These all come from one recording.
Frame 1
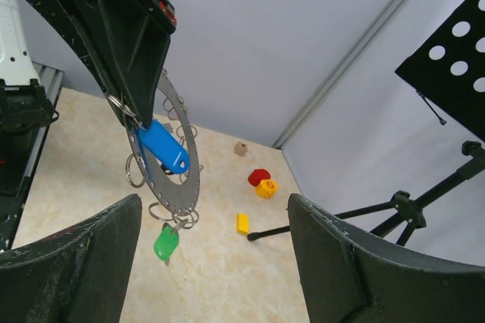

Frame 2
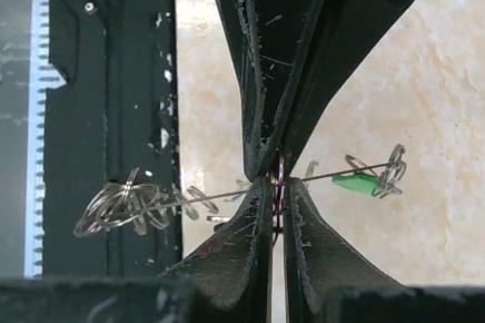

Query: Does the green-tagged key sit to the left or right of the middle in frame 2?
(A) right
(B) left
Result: A
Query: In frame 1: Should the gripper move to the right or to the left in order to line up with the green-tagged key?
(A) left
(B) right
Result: A
